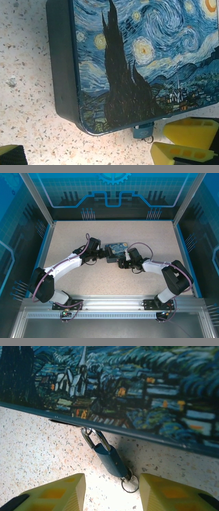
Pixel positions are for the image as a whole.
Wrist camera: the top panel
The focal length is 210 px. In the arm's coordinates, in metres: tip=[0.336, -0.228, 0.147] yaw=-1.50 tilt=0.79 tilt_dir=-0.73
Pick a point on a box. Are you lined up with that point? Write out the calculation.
Box: pixel (139, 43)
Spot straight below the gripper: (47, 120)
Error right in the image ≈ 0.054 m
Error up in the image ≈ 0.068 m
Image right, in the arm's axes = (cos(yaw), sin(yaw)) = (cos(-1.50), sin(-1.50)) = (0.071, -0.997)
Image up, in the arm's axes = (-sin(yaw), cos(yaw)) = (0.997, 0.071)
Move = error right · image right + error up · image up = 0.054 · (0.071, -0.997) + 0.068 · (0.997, 0.071) = (0.072, -0.049) m
Goal = tip + move = (0.336, -0.228) + (0.072, -0.049) = (0.408, -0.277) m
Length of the move = √(0.072² + (-0.049)²) = 0.087 m
Lined up (within 0.02 m)? 0.087 ≥ 0.02, so no
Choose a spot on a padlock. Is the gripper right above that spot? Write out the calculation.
Padlock: pixel (143, 131)
Spot straight below the gripper: (47, 120)
Error right in the image ≈ 0.102 m
Error up in the image ≈ -0.018 m
Image right, in the arm's axes = (cos(yaw), sin(yaw)) = (cos(-1.50), sin(-1.50)) = (0.071, -0.997)
Image up, in the arm's axes = (-sin(yaw), cos(yaw)) = (0.997, 0.071)
Move = error right · image right + error up · image up = 0.102 · (0.071, -0.997) + (-0.018) · (0.997, 0.071) = (-0.011, -0.103) m
Goal = tip + move = (0.336, -0.228) + (-0.011, -0.103) = (0.325, -0.331) m
Length of the move = √((-0.011)² + (-0.103)²) = 0.104 m
Lined up (within 0.02 m)? 0.104 ≥ 0.02, so no
